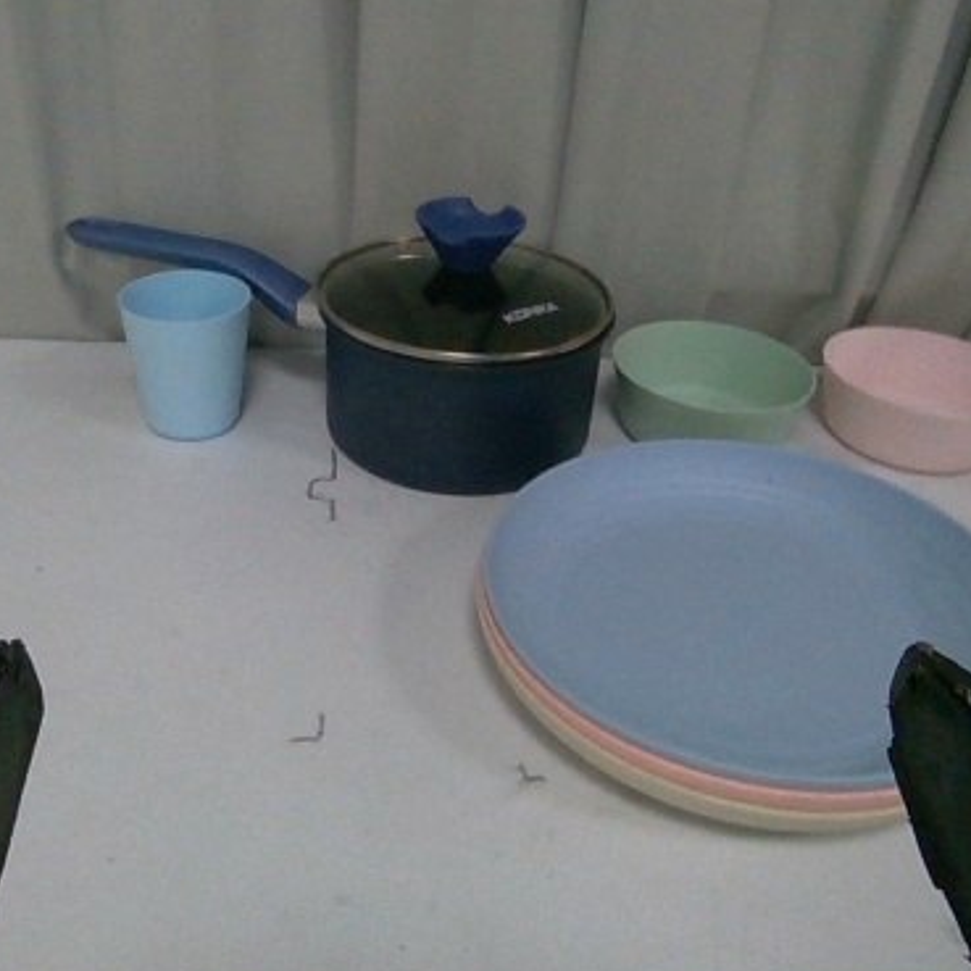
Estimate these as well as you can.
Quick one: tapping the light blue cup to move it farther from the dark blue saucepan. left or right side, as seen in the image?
right
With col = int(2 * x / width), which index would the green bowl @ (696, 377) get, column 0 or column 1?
column 1
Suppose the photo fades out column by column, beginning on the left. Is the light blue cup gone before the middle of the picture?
yes
